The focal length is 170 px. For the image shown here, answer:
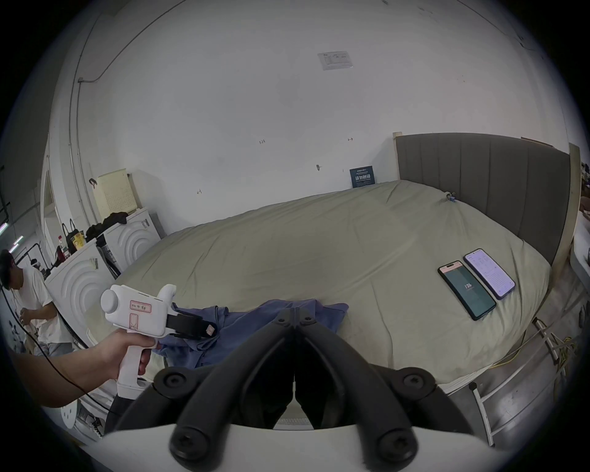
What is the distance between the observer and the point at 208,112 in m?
1.01

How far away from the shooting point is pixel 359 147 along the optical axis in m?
1.09

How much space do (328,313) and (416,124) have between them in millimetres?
1479

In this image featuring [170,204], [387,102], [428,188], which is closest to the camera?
[428,188]

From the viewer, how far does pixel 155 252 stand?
98.2 centimetres

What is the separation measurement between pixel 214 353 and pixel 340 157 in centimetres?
127.2

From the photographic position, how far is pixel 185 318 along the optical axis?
23.3cm

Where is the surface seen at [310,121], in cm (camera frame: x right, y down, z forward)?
(10.7, -79.1, 103.7)

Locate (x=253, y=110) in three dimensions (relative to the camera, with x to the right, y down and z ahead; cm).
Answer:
(-30.1, -89.4, 101.2)

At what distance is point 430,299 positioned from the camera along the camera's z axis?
271mm

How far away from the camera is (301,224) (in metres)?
0.75

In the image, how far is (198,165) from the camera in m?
1.20

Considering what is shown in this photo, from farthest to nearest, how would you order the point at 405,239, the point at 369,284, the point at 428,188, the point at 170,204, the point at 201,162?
the point at 170,204, the point at 201,162, the point at 428,188, the point at 405,239, the point at 369,284

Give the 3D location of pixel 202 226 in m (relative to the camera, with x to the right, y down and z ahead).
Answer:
(-0.711, -0.071, 1.209)

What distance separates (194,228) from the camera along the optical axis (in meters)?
1.27

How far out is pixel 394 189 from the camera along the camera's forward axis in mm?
837

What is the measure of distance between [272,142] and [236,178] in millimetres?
391

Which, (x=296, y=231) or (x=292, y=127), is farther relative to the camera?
(x=292, y=127)

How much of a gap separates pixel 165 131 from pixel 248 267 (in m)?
1.50

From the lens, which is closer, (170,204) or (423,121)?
(423,121)

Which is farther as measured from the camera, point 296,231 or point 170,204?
point 170,204

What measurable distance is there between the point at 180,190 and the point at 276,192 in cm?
87.9

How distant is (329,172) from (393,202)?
2.052ft
